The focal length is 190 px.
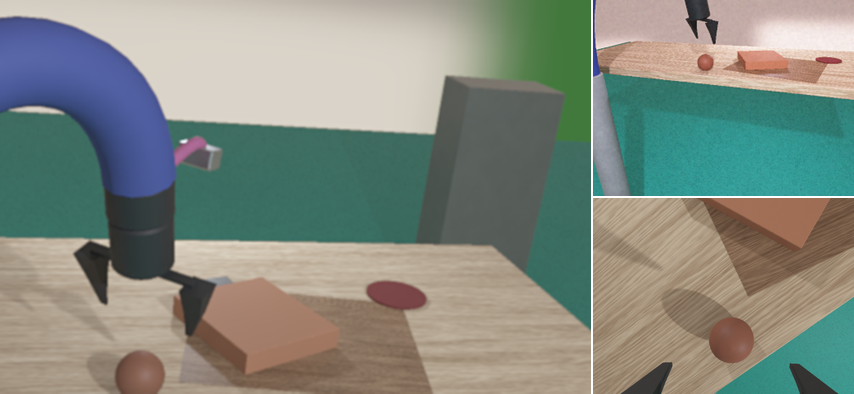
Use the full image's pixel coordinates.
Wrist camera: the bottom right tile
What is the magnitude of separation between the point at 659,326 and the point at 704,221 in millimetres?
158

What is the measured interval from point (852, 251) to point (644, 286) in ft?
0.925

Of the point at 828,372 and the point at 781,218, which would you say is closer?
the point at 781,218

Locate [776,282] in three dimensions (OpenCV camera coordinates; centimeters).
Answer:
(7.2, -1.8, 25.5)

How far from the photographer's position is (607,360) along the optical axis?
28.6 cm

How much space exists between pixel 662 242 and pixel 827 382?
126.7 centimetres

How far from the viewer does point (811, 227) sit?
217mm

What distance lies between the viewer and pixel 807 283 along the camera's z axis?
253mm

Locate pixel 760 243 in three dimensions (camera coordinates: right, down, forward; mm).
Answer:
(49, -69, 252)

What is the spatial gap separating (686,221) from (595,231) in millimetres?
125

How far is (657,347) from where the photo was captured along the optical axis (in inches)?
10.94

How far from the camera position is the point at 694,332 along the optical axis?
271 millimetres

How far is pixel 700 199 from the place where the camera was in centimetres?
24.7

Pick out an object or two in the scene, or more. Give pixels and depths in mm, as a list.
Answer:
- ball (731, 340): 211 mm

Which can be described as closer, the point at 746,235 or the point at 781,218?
the point at 781,218

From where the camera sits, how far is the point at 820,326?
1092mm

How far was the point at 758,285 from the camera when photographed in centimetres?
25.7
